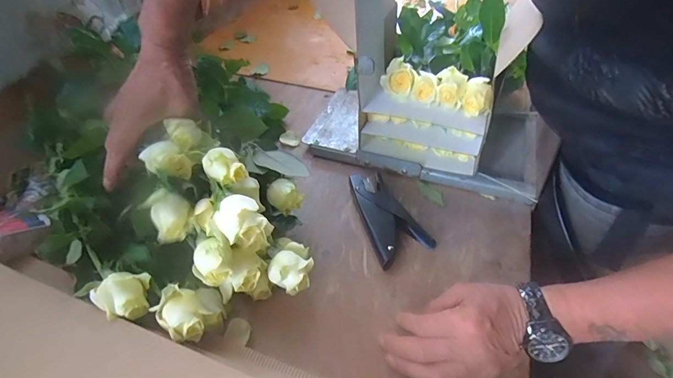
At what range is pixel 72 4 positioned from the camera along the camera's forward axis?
0.71 m

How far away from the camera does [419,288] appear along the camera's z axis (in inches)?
17.33

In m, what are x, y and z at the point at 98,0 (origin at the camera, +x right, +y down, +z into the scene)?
(-0.495, -0.393, 0.770)

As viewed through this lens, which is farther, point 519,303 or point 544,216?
point 544,216

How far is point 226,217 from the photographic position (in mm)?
355

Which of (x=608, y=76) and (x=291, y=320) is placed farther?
(x=291, y=320)

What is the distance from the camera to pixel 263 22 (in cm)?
99.8

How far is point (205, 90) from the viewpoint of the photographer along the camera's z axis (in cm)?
56.9

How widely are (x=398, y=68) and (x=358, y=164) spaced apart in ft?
0.51

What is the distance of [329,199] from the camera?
0.55m

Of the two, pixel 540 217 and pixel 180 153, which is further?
pixel 540 217

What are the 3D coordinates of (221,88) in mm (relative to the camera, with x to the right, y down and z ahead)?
(-182, -160, 585)

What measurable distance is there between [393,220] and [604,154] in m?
0.24

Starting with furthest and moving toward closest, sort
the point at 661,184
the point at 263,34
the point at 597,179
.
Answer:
the point at 263,34 → the point at 597,179 → the point at 661,184

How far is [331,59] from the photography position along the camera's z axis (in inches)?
34.67

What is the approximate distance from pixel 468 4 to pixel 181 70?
0.63 meters

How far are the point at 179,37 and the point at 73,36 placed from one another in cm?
27.5

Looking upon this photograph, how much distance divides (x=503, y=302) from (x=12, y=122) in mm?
781

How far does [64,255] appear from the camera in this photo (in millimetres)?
403

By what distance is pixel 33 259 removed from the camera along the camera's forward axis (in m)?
0.45

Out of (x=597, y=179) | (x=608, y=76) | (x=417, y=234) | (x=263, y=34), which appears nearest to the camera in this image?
(x=608, y=76)

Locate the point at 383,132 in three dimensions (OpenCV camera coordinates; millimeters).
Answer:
(72, -87, 568)

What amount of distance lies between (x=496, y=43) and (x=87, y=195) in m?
0.59
